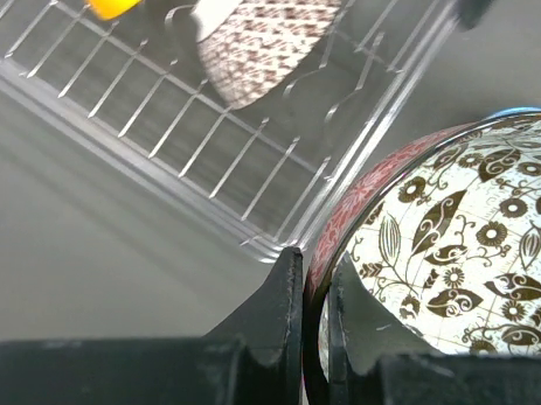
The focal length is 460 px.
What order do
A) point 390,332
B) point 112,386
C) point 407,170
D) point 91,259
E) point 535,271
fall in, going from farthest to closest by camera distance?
1. point 91,259
2. point 535,271
3. point 407,170
4. point 390,332
5. point 112,386

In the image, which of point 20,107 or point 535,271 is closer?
point 535,271

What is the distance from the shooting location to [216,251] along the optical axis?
1.241ft

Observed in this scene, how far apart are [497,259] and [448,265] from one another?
0.060 feet

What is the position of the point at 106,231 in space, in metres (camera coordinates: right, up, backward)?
(-0.133, -0.024, -0.387)

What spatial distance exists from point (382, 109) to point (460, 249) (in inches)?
9.65

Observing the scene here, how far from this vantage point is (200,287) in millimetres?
374

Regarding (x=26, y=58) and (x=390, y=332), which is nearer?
(x=390, y=332)

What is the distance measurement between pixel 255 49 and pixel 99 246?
21.0cm

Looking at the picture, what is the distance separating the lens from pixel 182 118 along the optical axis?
39.8 centimetres

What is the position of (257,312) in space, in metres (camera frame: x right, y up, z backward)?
(-0.002, -0.022, -0.093)

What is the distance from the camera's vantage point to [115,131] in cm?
40.0

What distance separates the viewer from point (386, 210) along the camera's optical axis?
0.499 ft

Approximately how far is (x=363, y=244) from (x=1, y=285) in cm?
34.3

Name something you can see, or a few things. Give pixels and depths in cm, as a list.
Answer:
- pinkish bowl (507, 236): 16.1 cm

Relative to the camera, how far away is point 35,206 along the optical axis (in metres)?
0.394

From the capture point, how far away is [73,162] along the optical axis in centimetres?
39.8

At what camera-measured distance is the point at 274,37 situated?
0.914 feet
